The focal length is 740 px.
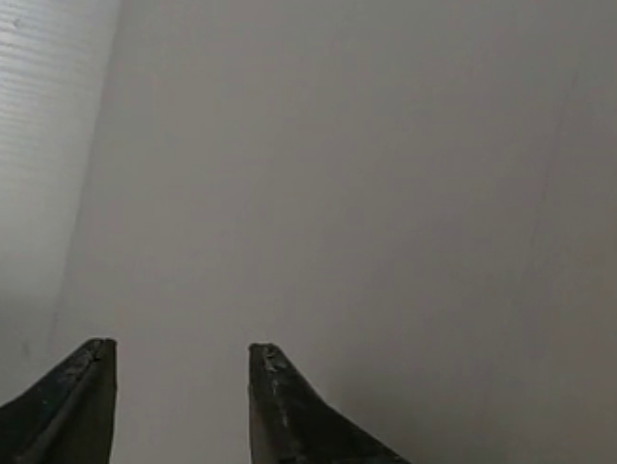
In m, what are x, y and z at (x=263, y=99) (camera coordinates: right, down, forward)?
(-0.012, -0.035, 0.197)

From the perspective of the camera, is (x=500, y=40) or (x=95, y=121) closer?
(x=500, y=40)

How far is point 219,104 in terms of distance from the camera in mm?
218

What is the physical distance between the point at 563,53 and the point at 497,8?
1.8 cm

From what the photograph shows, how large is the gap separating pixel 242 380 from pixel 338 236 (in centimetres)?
4.7

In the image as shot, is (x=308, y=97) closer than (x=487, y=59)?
No

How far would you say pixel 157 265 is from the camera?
0.766 feet

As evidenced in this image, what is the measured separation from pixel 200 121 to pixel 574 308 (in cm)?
14.0

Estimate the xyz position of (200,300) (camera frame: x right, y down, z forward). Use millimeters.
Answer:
(-31, 19, 207)

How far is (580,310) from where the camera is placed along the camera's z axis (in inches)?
4.45

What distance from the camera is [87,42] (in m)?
0.299

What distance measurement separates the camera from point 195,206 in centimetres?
22.0

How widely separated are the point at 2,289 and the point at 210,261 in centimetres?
13.3

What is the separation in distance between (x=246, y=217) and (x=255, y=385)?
0.070 metres

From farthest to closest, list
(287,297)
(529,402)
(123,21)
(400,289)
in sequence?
(123,21)
(287,297)
(400,289)
(529,402)

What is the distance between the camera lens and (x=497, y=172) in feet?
0.426

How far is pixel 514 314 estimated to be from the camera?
12.2 centimetres

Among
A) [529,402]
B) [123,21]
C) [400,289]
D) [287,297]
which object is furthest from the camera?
[123,21]

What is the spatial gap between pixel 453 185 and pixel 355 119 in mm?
35

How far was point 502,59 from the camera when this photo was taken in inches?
5.25

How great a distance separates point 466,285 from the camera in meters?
0.131

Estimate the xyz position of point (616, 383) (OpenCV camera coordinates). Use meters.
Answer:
(0.042, 0.021, 0.106)

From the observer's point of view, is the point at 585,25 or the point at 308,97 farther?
the point at 308,97
